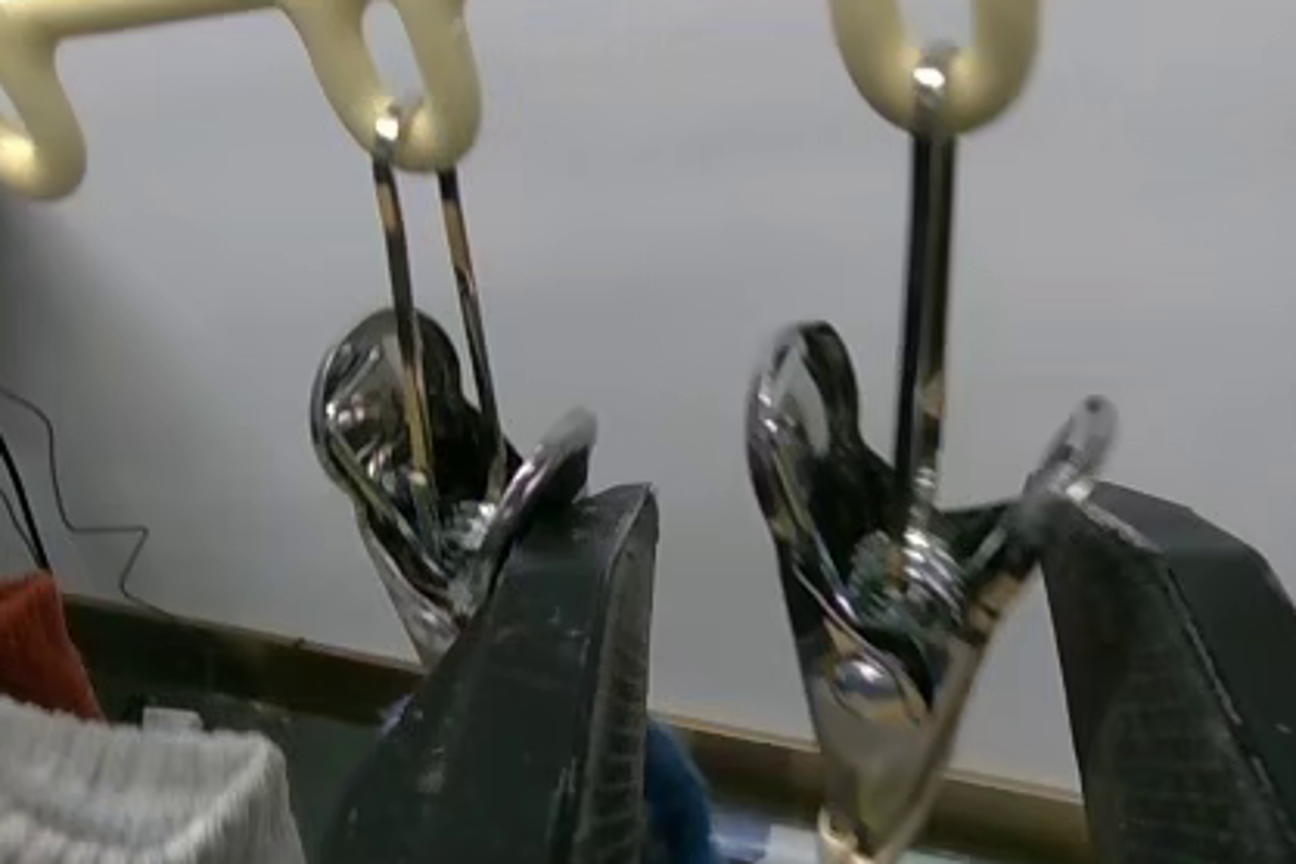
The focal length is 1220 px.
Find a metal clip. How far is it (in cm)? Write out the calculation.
Pixel: (902, 582)
Opposite edges: (748, 421), (1034, 564)
Apparent size = sqrt((1034 - 748)^2 + (564 - 421)^2) = 320 px
Physical size: about 2.8 cm
Depth = focal length * physical size / apparent size = 1220 * 2.8 / 320 = 10.7 cm
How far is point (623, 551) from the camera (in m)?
0.087
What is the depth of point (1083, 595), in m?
0.094
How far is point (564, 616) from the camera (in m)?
0.076
